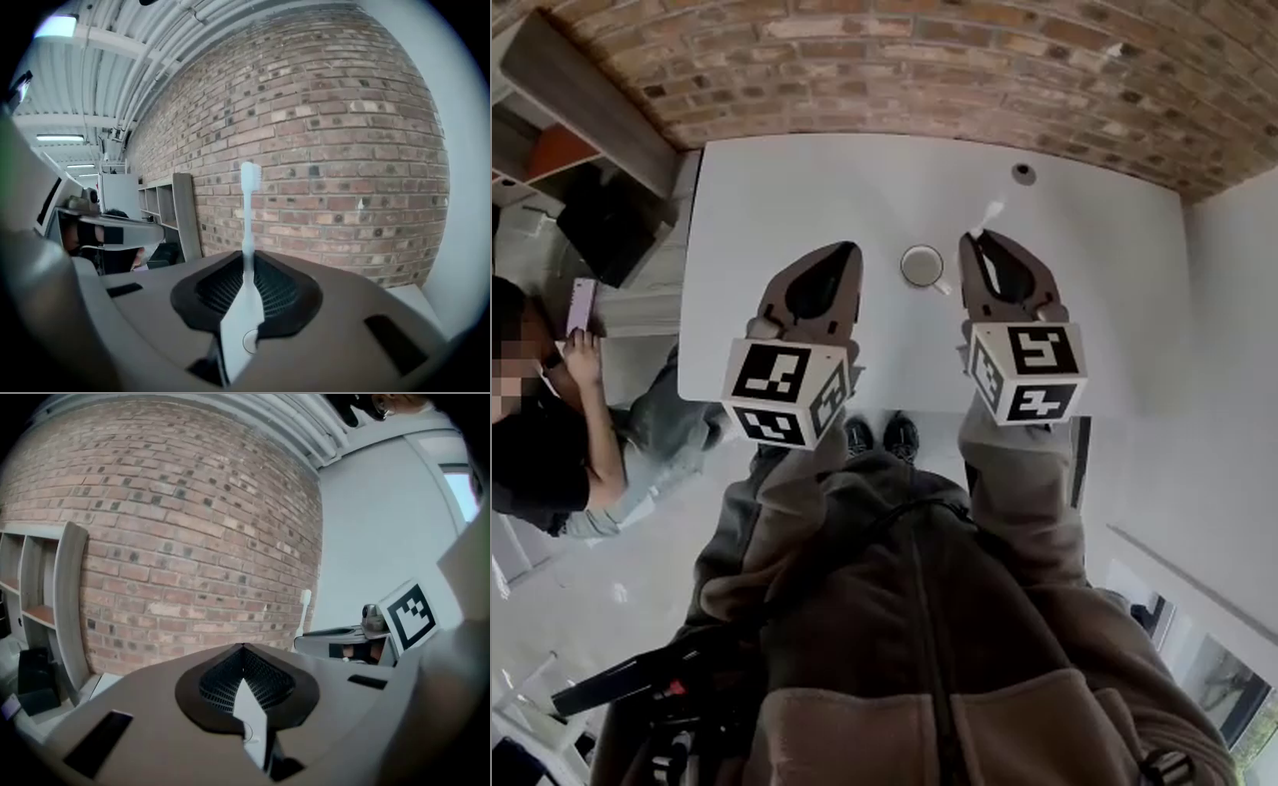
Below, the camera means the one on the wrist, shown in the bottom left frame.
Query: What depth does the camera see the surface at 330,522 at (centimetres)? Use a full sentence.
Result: The camera depth at the surface at 330,522 is 83.7 centimeters.
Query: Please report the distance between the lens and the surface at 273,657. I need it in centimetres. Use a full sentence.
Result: The surface at 273,657 lies at roughly 8.1 centimeters from the camera.
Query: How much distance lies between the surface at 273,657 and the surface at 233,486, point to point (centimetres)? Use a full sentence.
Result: Measured point to point, the surface at 273,657 and the surface at 233,486 are 67.6 centimeters apart.
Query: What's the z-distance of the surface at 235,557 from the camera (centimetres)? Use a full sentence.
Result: The surface at 235,557 is at a depth of 51.5 centimeters.
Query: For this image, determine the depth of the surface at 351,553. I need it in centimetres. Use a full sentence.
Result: The surface at 351,553 is at a depth of 71.2 centimeters.
